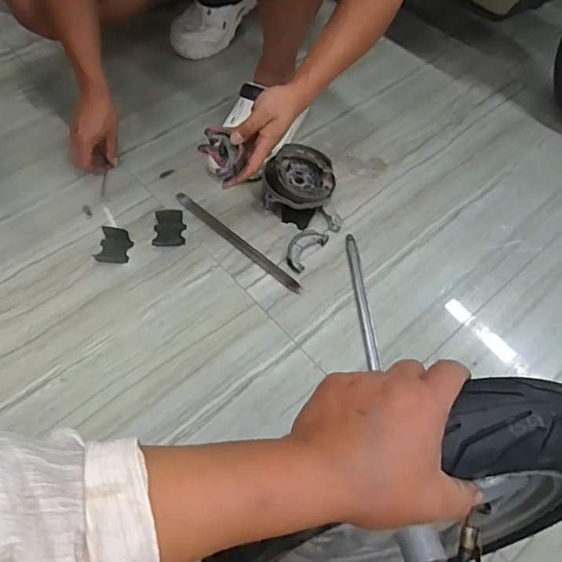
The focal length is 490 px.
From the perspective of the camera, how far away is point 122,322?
0.76 metres

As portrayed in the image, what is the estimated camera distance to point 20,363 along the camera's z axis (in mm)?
726

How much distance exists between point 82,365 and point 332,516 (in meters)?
0.57

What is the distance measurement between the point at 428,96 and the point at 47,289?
848 mm

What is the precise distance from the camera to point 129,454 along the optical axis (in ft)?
0.81

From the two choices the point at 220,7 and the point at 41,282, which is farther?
the point at 220,7

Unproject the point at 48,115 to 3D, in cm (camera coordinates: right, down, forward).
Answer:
(-48.2, -34.2, 102.4)

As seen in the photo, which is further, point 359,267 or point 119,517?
point 359,267

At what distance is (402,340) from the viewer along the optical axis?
748 millimetres

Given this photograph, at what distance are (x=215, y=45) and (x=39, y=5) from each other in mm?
421

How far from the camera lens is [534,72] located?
1142 millimetres

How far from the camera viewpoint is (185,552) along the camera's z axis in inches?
9.33

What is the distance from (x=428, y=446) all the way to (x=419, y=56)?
109.1 centimetres

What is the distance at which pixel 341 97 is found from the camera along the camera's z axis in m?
1.05

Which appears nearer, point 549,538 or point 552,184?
point 549,538

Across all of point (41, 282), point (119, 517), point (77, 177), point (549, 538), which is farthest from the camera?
point (77, 177)

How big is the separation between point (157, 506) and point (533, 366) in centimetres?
66.3

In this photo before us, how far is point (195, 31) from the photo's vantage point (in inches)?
43.63

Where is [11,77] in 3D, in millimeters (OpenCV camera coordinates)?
(-595, -449, 1091)

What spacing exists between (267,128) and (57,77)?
2.186ft

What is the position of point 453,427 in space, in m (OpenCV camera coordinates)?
(0.106, 0.090, 0.306)

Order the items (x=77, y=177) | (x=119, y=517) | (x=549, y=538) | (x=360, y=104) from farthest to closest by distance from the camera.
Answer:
1. (x=360, y=104)
2. (x=77, y=177)
3. (x=549, y=538)
4. (x=119, y=517)

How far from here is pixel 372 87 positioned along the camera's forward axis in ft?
3.53
